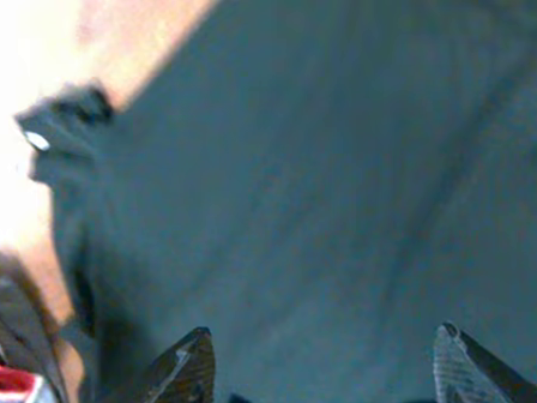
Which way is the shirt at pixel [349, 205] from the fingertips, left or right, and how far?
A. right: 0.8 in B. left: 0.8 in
A
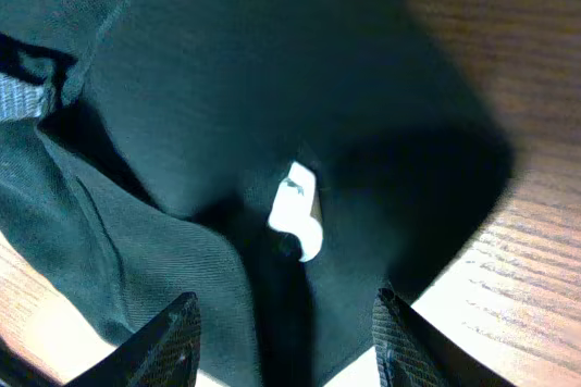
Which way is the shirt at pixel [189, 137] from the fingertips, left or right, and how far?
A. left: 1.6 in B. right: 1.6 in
A
